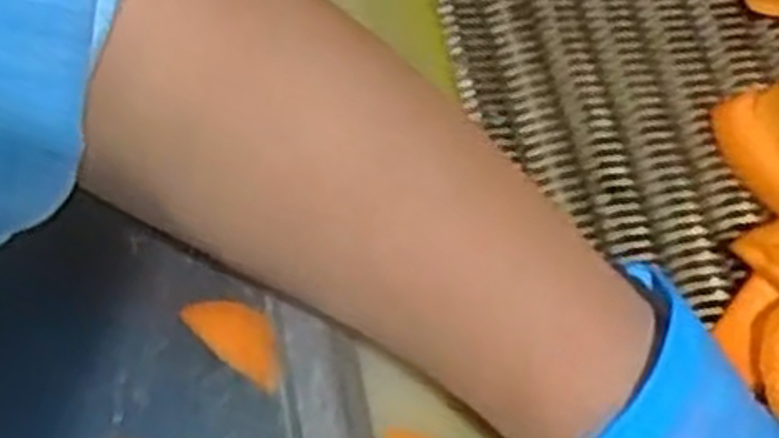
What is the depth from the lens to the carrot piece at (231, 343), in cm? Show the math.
Edge pixels: (180, 310), (279, 384)
True size across the view ≈ 3.6 cm
Apparent size = √((279 - 180)² + (384 - 310)²) = 124 px
Focal length ≈ 1190 px
Depth = focal length · true size / apparent size = 1190 · 3.6 / 124 = 34.5 cm
